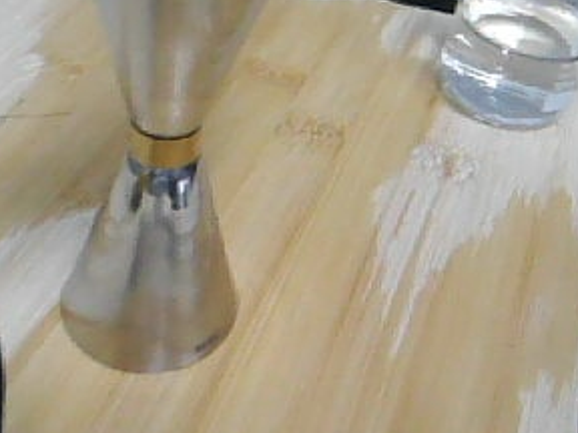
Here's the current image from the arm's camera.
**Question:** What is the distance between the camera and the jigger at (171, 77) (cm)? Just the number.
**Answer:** 17.7

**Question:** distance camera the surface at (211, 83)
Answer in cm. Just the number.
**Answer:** 18.3

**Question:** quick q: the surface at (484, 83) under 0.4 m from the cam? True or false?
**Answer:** true

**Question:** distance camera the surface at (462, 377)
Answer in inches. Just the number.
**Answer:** 9.4

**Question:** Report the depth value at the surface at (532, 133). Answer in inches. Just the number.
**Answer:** 12.3

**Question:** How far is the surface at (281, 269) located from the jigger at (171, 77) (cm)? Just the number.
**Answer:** 8.8

